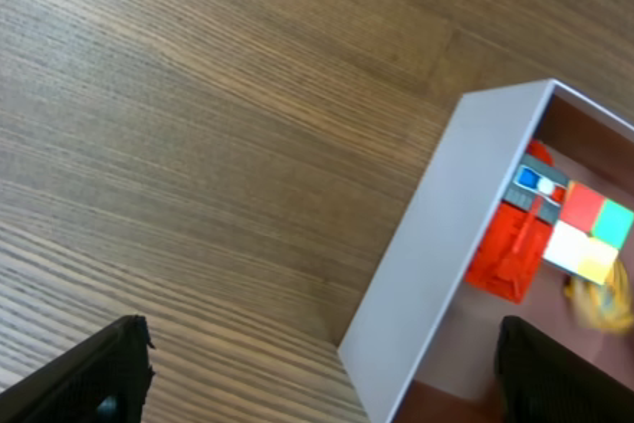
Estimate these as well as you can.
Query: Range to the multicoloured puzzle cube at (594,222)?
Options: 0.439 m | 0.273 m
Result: 0.273 m
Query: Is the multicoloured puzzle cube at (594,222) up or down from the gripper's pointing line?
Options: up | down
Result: down
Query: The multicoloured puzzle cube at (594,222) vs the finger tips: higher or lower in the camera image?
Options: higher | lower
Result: higher
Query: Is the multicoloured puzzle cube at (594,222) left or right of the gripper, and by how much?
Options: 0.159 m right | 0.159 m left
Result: 0.159 m right
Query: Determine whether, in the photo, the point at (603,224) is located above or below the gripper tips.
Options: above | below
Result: above
